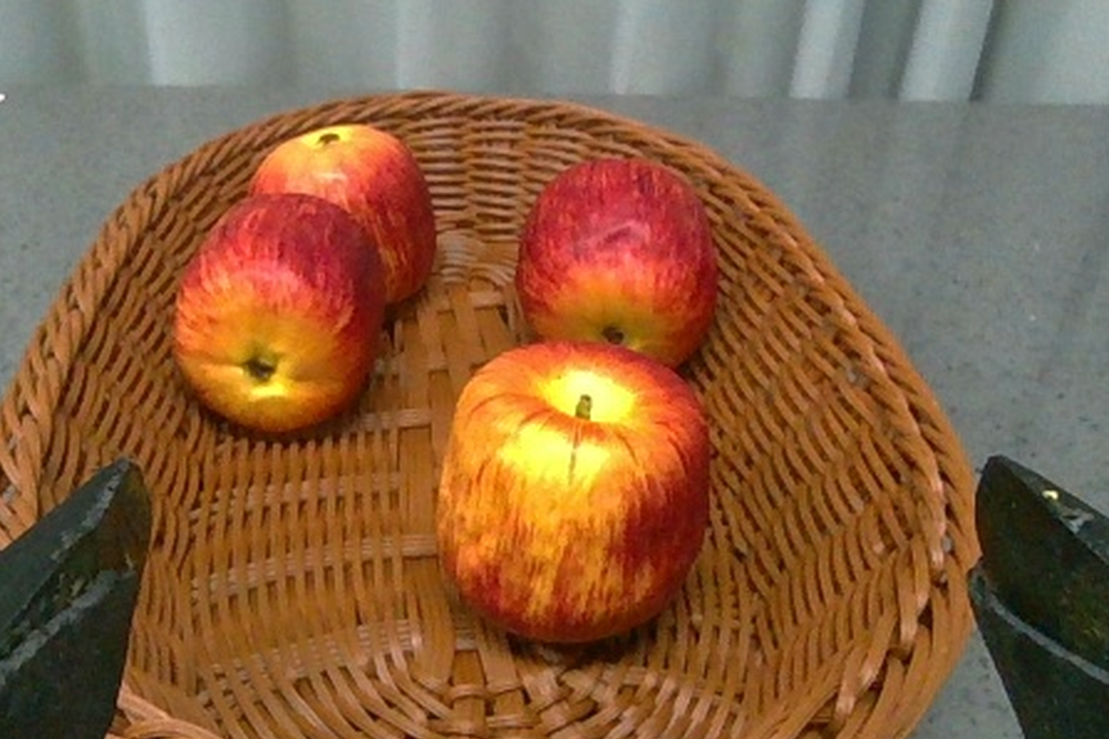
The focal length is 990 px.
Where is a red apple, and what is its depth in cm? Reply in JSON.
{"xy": [619, 246], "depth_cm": 31.7}
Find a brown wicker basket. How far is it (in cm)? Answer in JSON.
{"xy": [316, 693], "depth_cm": 24.0}
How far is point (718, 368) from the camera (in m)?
0.337
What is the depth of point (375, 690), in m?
0.243
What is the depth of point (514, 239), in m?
0.437
